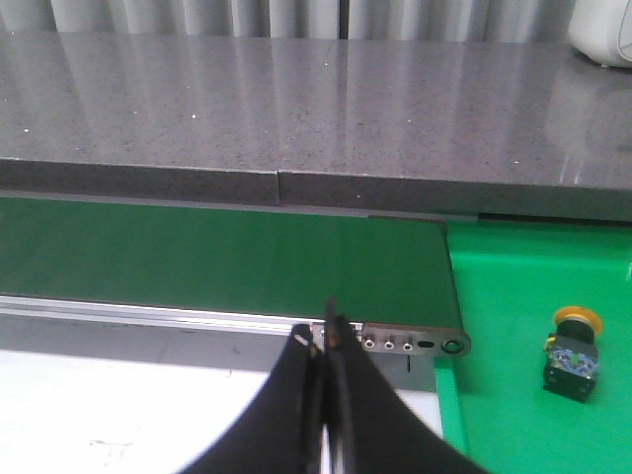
What is the distance between the camera and pixel (280,204)?
about 55.6cm
Which one is more in the foreground, pixel (378,308) or pixel (194,34)?
pixel (378,308)
How far is pixel (336,16) from where the picture was taken?
about 104.1cm
How far does pixel (24,118) lie from the point of view of this shot?
about 67.0cm
As seen in the photo, which lies farther from the camera: pixel (581,326) or pixel (570,199)?
pixel (570,199)
Distance from pixel (581,326) to pixel (280,204)?
about 31.8cm
